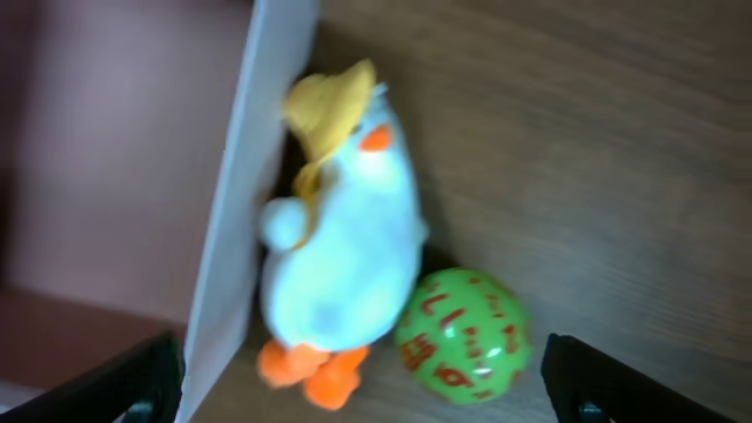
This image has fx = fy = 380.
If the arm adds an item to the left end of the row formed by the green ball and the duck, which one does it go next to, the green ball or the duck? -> the duck
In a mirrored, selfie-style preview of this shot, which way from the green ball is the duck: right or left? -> right
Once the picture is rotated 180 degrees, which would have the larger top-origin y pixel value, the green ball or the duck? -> the duck
